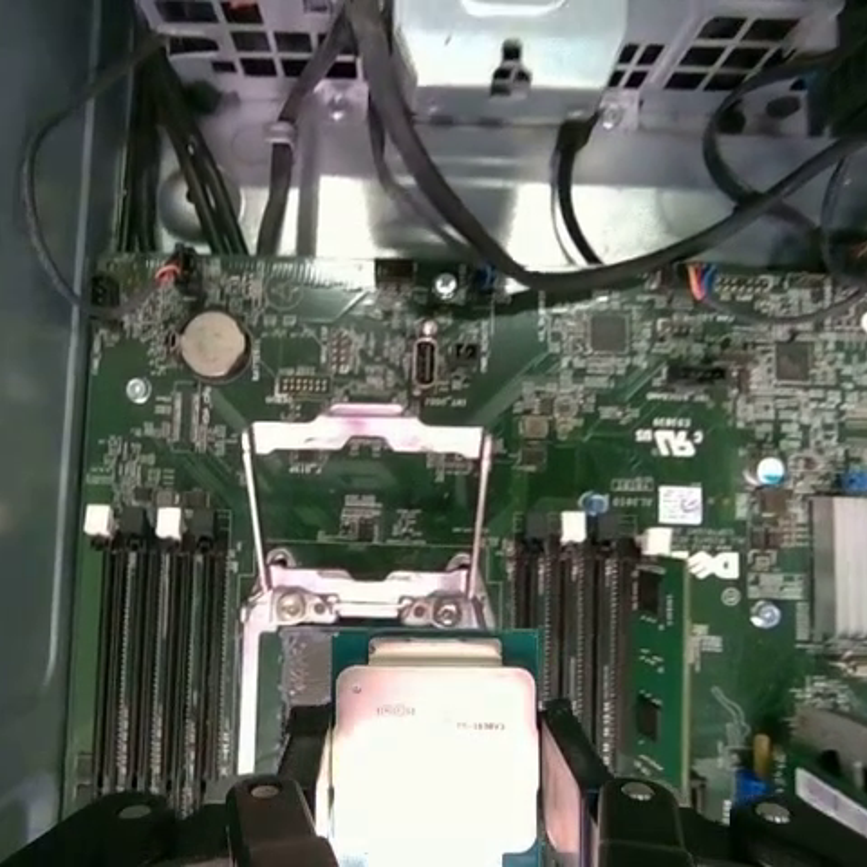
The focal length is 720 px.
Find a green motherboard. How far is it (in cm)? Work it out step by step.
Location: (669, 441)
Opposite edges: (87, 532), (853, 543)
Apparent size = sqrt((853 - 87)^2 + (543 - 532)^2) = 766 px
Physical size: about 22.3 cm
Distance from the camera = focal length * physical size / apparent size = 720 * 22.3 / 766 = 21.0 cm
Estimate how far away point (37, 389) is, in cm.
19.8
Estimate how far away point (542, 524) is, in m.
0.203
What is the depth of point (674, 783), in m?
0.185
